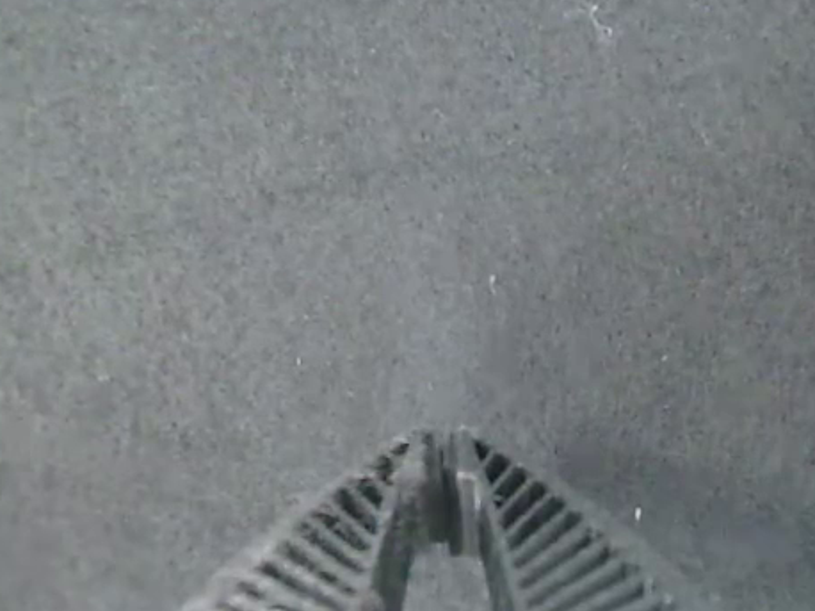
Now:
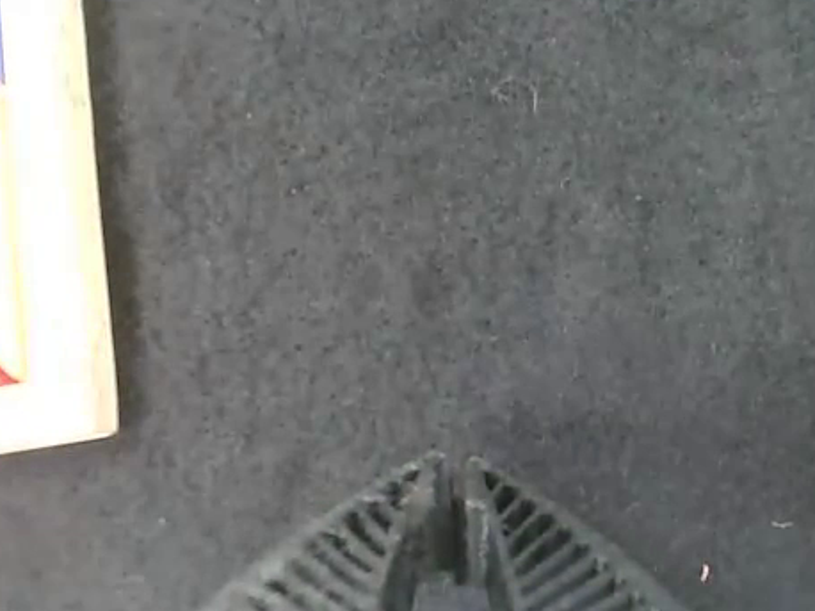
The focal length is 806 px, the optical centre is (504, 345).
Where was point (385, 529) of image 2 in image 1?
on the gripper
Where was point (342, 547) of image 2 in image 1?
on the gripper
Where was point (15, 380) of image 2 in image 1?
out of view
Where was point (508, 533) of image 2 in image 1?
on the gripper
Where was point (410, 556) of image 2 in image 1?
on the gripper
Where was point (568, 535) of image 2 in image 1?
on the gripper
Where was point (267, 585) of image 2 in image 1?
on the gripper
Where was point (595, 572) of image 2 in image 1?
on the gripper
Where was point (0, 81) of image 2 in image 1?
out of view
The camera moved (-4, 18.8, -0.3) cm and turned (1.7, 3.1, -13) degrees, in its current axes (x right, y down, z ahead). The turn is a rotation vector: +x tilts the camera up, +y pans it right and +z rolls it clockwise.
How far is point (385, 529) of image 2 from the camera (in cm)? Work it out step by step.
Same point in image 1: it moves with the camera, so can't triangulate
Depth ≈ 10.7 cm
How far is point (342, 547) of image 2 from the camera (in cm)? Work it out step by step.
Same point in image 1: it moves with the camera, so can't triangulate
Depth ≈ 10.2 cm
